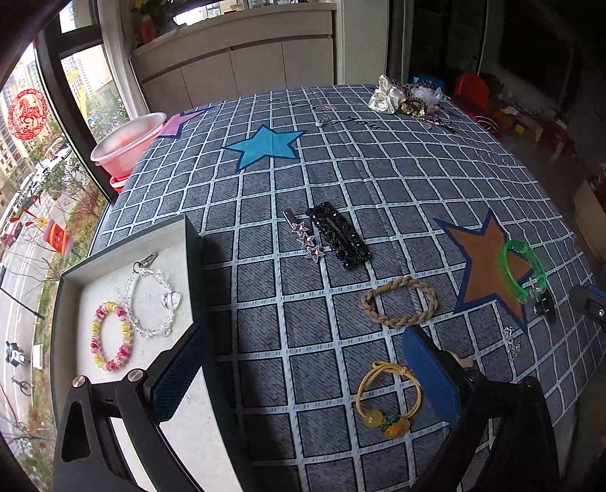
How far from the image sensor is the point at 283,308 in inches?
7.11

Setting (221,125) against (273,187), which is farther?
(221,125)

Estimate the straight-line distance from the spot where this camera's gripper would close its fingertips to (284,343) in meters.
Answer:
0.049

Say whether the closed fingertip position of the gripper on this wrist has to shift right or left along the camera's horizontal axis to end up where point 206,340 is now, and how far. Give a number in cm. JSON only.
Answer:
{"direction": "left", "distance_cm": 4.8}

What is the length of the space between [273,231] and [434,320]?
165 mm

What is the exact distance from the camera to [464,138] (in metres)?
0.330

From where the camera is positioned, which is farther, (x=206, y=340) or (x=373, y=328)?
(x=373, y=328)

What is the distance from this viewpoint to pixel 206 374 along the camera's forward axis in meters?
0.127

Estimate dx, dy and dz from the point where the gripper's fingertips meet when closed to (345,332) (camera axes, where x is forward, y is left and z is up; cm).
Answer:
(3.8, -3.0, -2.0)

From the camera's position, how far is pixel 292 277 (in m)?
0.196

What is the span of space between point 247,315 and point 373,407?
0.120m

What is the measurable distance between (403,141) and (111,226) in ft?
1.493

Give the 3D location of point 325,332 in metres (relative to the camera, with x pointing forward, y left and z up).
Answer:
(0.169, -0.015, -0.056)

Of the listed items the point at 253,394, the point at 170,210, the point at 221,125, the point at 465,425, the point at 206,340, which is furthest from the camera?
the point at 221,125

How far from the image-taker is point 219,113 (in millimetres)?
415

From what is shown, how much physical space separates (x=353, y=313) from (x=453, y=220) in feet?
0.520

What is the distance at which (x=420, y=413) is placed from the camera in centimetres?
12.8

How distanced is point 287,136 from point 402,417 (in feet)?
1.212

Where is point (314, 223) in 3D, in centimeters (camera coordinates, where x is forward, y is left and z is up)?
(22.1, -0.8, 3.4)

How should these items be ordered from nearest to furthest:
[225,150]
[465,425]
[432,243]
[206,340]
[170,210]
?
[465,425] → [206,340] → [432,243] → [170,210] → [225,150]

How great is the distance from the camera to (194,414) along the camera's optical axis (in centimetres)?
13.3

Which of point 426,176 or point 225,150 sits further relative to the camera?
point 225,150

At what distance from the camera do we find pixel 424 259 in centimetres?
19.6

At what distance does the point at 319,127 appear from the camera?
0.334 meters

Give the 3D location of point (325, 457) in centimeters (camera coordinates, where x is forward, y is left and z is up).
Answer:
(11.8, -1.4, -13.8)

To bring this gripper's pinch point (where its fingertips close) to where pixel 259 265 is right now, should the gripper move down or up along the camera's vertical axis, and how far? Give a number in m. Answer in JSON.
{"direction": "up", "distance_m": 0.029}

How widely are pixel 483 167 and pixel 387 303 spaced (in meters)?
0.302
